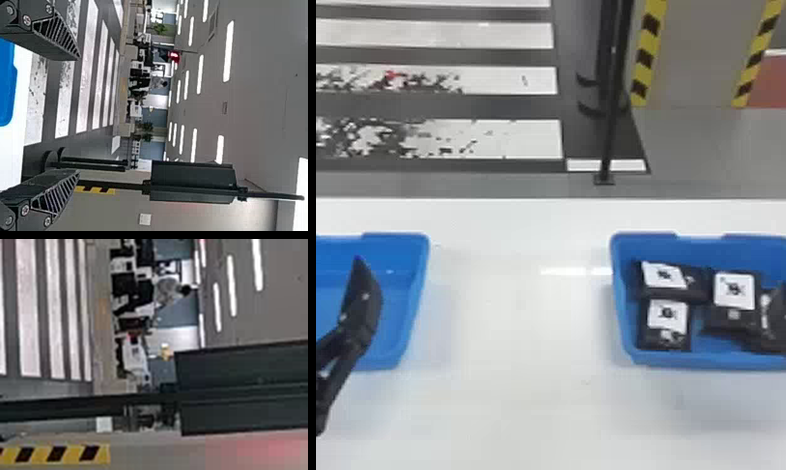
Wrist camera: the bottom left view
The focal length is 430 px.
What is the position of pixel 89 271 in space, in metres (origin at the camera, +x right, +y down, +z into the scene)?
(-1.013, -1.286, 6.601)

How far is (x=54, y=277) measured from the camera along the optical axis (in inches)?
175.40

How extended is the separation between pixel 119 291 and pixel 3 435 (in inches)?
197.98

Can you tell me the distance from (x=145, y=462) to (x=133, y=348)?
16.934 ft

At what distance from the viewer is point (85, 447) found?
7.808 ft

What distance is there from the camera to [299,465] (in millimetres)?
2327

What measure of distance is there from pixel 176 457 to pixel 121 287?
5485 millimetres

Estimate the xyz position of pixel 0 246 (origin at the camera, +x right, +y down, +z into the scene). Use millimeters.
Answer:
(-1119, -795, 3014)

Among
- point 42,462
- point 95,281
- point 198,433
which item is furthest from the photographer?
point 95,281

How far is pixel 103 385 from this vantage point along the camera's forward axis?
22.125 feet

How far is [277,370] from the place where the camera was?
5.581 ft

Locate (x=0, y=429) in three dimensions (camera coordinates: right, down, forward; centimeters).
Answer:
(-102.2, 50.2, 274.2)

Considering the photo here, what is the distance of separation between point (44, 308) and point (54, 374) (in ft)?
2.179

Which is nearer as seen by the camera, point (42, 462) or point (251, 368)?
point (251, 368)

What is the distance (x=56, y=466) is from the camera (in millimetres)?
2377

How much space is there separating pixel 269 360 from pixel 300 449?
839 mm

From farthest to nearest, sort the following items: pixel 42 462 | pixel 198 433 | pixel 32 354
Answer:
pixel 32 354 > pixel 42 462 > pixel 198 433

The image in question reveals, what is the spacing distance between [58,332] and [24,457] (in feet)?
7.485

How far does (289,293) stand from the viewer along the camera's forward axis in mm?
4751

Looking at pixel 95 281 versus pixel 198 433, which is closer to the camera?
pixel 198 433

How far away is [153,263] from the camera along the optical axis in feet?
24.584

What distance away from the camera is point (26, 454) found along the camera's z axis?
2395mm
